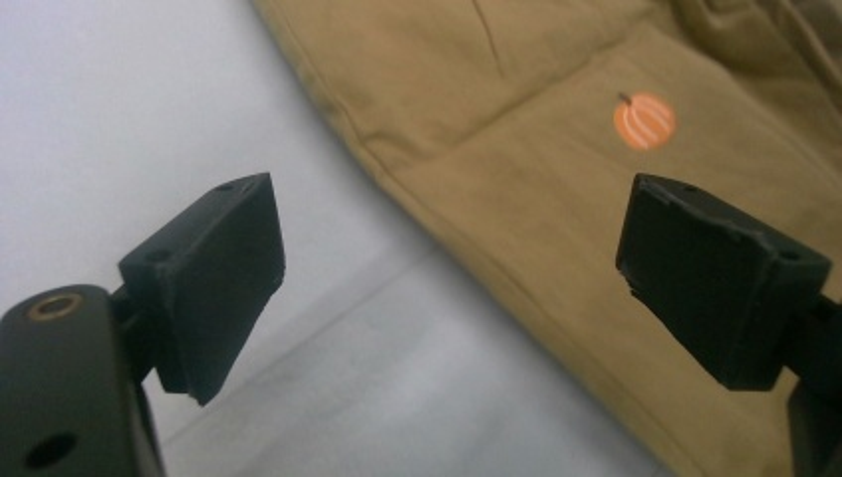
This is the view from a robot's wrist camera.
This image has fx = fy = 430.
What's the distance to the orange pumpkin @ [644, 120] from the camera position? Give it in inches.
6.8 inches
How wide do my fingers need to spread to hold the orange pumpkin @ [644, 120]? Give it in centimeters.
2.6 centimeters
